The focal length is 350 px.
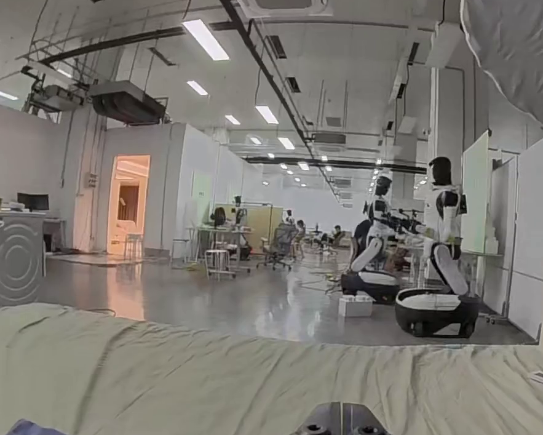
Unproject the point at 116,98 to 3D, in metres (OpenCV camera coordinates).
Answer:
(-3.222, -2.446, 6.579)

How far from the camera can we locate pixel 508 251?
9.762ft

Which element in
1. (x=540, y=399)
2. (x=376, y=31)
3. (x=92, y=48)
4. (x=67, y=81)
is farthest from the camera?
(x=67, y=81)

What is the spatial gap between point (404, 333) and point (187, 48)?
686.2cm

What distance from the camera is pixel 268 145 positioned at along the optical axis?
8.19 metres

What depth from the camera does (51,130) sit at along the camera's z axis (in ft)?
23.11

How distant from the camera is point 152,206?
7.21m

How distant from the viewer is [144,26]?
18.768ft

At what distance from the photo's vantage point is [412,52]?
19.459ft

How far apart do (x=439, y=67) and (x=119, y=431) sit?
558.8 centimetres

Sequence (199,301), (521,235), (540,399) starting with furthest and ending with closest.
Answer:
(199,301) → (521,235) → (540,399)

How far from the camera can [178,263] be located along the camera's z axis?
6477 millimetres

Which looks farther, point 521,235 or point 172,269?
point 172,269

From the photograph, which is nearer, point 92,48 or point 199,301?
point 199,301

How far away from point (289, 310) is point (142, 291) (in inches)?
78.33

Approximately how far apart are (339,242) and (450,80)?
12.690 ft

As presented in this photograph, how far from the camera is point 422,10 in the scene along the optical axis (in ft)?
13.80

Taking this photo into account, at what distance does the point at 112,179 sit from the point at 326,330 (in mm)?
6372

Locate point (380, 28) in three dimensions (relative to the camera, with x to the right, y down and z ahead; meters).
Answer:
(1.885, -3.661, 5.857)

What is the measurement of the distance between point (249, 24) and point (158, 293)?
155.01 inches

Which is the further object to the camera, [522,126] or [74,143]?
[74,143]

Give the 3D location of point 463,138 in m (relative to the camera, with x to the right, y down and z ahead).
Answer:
(3.340, -1.511, 5.491)

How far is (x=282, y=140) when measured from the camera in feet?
26.77
